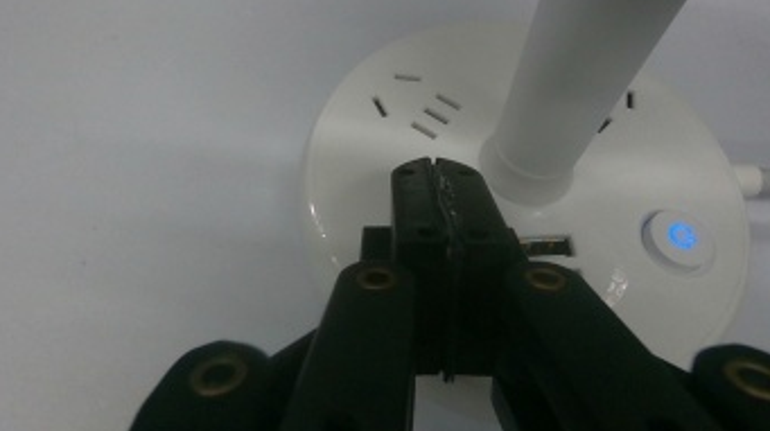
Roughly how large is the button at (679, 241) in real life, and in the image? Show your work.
Real size: about 1.7 cm
Edges: (645, 224), (712, 257)
Size in pixels = sqrt((712 - 645)^2 + (257 - 224)^2) = 75 px
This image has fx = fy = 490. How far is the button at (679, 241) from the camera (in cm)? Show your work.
Distance from the camera = focal length * real size / size in pixels = 490 * 1.7 / 75 = 11.1 cm
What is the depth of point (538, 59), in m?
0.08
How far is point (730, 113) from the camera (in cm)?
18.7
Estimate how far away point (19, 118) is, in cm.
16.7
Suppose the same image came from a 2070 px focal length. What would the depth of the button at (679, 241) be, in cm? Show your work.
Distance from the camera = focal length * real size / size in pixels = 2070 * 1.7 / 75 = 46.9 cm
